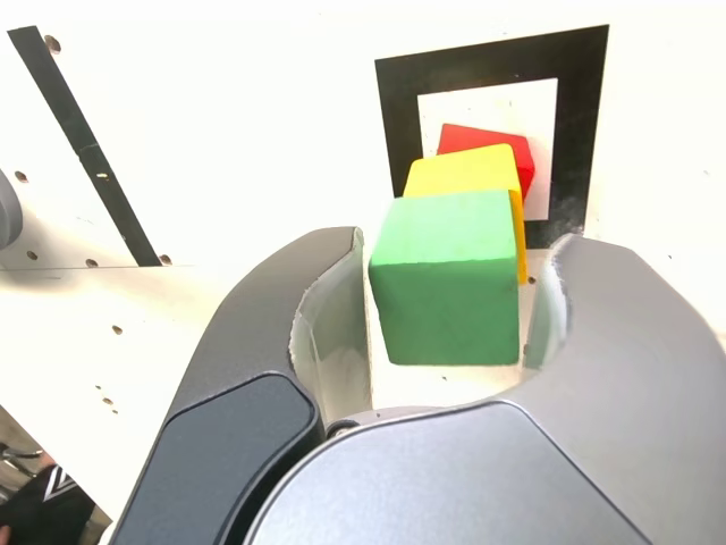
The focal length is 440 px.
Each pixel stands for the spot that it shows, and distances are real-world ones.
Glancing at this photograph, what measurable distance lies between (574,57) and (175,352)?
0.34 m

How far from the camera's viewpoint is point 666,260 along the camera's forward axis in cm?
23.2

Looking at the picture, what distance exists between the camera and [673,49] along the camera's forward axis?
0.586 feet

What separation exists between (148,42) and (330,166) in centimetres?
10.9

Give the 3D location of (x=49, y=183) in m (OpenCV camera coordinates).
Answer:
(-0.202, -0.058, 0.286)

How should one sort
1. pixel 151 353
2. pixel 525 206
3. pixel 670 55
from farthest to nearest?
pixel 151 353
pixel 525 206
pixel 670 55

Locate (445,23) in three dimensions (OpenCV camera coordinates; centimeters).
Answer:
(3.7, -10.7, 18.9)

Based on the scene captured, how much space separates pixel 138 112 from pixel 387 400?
0.840 ft

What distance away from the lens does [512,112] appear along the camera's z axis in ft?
0.67

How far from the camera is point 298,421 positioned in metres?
0.07

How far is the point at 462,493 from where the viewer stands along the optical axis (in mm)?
52

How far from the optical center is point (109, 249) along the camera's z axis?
31.0 centimetres

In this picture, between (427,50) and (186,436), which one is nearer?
(186,436)

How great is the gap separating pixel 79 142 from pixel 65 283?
0.13 meters

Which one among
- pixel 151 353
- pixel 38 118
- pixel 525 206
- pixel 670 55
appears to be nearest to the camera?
pixel 670 55

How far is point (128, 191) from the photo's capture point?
10.88 inches

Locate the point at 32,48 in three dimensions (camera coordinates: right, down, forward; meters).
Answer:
(-0.174, -0.120, 0.234)

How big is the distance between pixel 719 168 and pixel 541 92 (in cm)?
9.0

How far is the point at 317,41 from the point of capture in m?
0.20

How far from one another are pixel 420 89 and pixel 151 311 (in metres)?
0.26

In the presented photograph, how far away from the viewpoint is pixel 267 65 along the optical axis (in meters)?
0.21

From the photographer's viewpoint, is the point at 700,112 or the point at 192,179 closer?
the point at 700,112

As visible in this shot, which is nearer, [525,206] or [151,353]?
[525,206]
